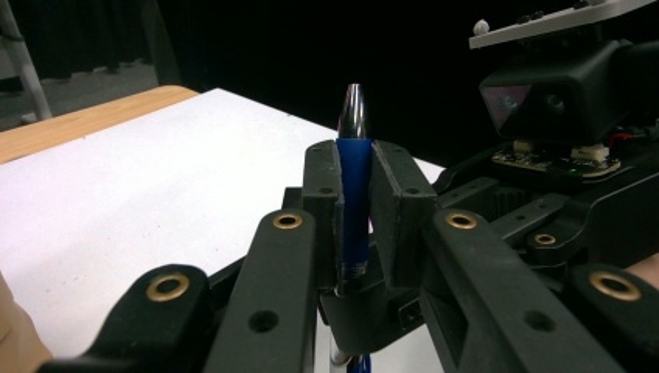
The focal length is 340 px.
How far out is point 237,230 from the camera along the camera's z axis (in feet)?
0.886

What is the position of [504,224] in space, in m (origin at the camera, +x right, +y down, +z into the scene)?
(0.058, 0.012, 0.111)

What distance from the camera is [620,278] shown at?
4.4 cm

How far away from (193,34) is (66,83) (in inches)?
49.26

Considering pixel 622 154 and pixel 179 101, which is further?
pixel 179 101

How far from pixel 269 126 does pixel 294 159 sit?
0.264 ft

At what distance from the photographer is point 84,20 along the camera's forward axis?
6.108 feet

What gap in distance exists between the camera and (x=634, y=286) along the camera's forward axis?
0.043 m

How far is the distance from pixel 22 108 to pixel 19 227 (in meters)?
1.906

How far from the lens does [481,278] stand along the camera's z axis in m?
0.045

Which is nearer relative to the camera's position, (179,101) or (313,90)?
(179,101)

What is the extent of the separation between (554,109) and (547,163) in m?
0.022

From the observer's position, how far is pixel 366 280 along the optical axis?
0.334 ft

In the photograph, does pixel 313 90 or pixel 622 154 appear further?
pixel 313 90

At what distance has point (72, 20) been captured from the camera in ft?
5.939

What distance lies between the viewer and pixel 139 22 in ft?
6.956

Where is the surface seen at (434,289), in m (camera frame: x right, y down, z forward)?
(0.019, 0.019, 0.062)
